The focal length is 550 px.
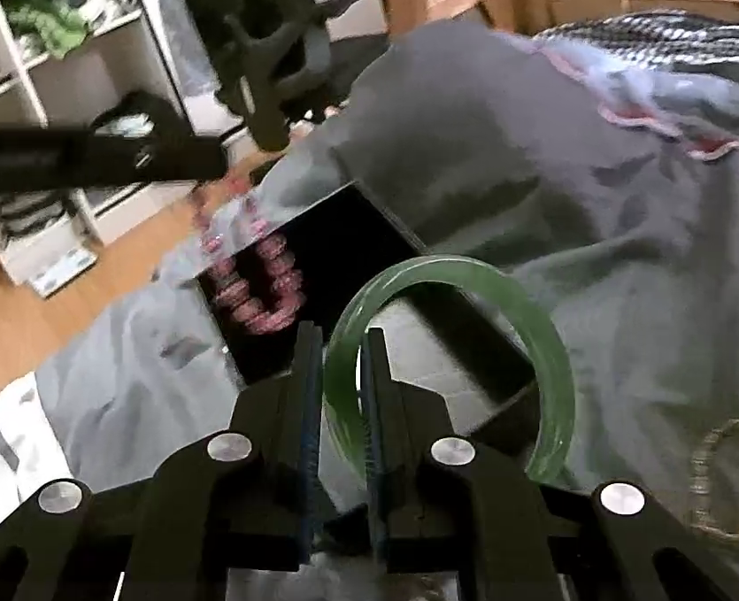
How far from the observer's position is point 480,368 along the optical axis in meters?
0.302

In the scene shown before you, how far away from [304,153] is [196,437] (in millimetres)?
204

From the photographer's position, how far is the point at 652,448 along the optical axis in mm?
236

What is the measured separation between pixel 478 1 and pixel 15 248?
6.383ft

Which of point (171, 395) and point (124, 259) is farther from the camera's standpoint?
point (124, 259)

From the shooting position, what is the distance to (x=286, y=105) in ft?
4.763

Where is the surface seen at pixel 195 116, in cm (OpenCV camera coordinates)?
(-73.2, -75.8, 211.5)

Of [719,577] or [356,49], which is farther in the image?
[356,49]

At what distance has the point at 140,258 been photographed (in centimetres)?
179.0

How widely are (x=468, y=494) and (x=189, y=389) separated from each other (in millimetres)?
271

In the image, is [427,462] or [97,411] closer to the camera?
[427,462]

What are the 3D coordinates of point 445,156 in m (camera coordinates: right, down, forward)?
(0.050, -0.094, 0.347)

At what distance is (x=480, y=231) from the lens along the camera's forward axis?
1.155 ft

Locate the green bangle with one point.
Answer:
(458,348)

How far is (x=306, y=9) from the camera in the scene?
128.1 cm

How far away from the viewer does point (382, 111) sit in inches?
13.63

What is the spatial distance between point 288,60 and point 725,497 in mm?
1444

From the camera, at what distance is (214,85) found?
1386 millimetres
